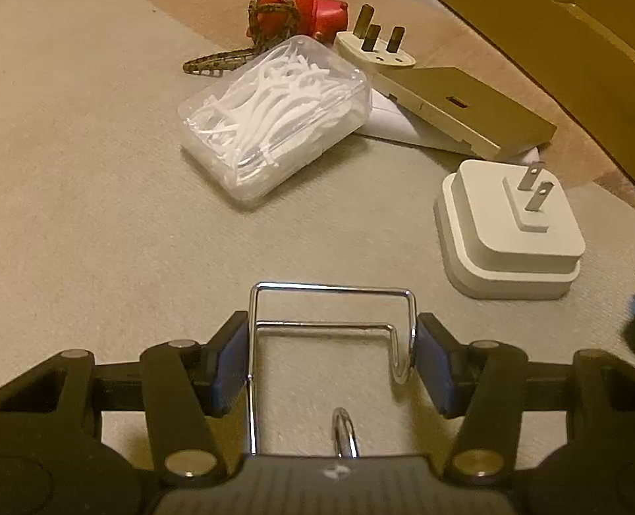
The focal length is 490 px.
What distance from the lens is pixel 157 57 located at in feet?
0.96

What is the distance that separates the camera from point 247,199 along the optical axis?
220 millimetres

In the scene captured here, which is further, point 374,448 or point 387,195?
point 387,195

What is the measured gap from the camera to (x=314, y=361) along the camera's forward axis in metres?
0.18

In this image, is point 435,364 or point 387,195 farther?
point 387,195

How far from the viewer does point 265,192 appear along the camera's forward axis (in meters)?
0.23

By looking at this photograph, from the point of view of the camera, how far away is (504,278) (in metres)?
0.20

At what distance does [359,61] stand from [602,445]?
0.26m

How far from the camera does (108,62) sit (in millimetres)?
286

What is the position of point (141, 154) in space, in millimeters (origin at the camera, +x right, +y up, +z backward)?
(-92, 52, -238)

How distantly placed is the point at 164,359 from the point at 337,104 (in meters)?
0.17

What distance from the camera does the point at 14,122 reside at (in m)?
0.24

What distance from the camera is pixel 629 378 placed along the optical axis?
0.257 feet

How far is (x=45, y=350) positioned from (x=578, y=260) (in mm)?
233

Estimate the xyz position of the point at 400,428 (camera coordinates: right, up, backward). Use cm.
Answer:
(2.9, -6.3, -16.9)

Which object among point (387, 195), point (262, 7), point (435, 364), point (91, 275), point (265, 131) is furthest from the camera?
point (262, 7)

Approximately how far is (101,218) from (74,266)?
1.11 inches
